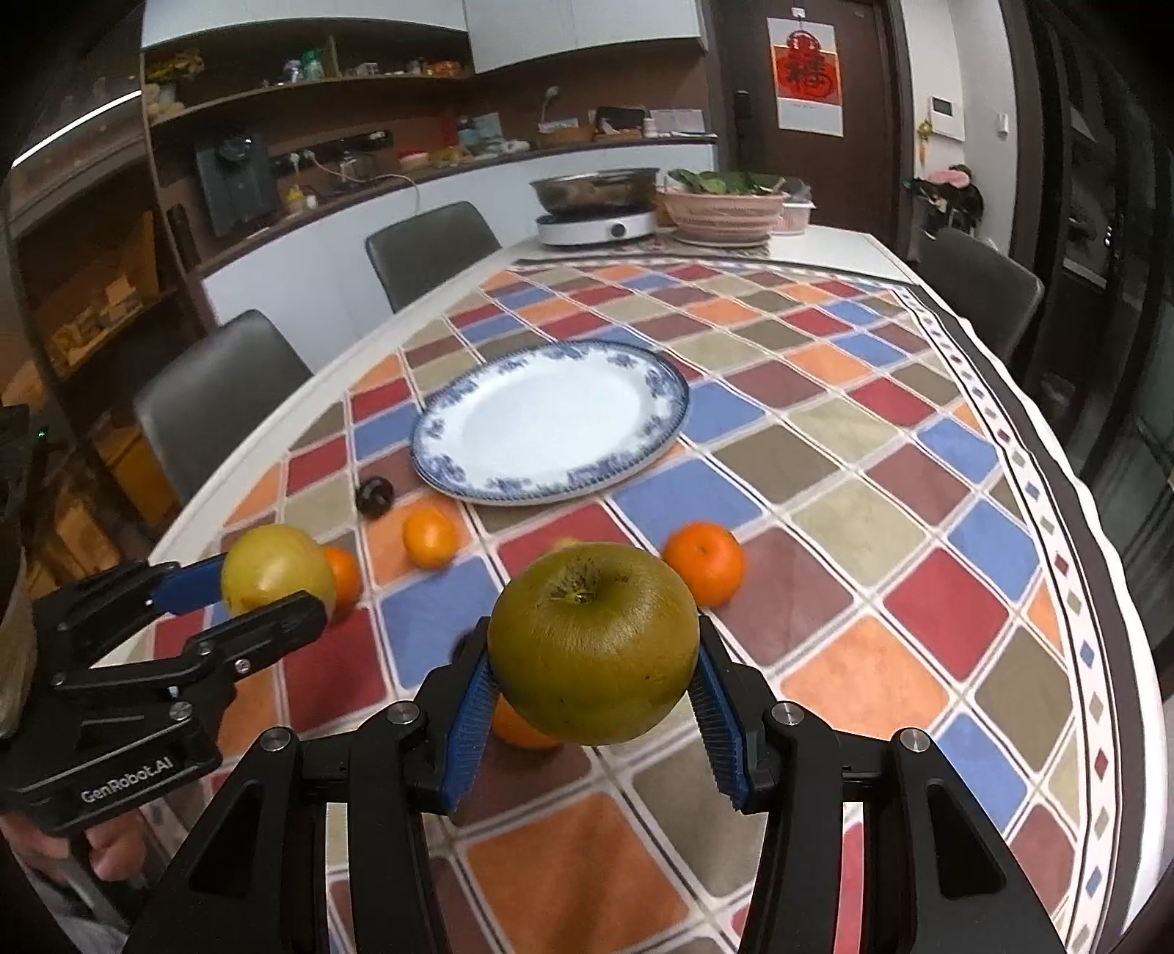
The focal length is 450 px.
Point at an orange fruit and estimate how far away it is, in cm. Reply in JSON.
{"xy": [706, 558], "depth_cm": 19.7}
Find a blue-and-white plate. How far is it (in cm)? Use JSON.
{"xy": [552, 422], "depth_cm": 34.0}
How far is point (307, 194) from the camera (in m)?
1.06
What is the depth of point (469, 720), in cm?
7.9
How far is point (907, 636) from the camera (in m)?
0.18
